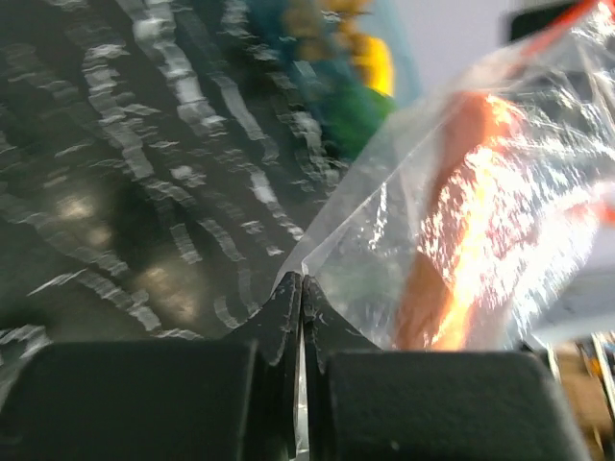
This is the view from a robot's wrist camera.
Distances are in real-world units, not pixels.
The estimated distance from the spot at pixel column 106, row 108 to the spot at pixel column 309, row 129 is 9.4 in.
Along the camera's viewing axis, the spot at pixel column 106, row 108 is 8.4 in out.
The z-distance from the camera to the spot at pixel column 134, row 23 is 9.4 in.
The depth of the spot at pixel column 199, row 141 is 10.6 in.
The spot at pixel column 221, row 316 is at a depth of 10.1 in.
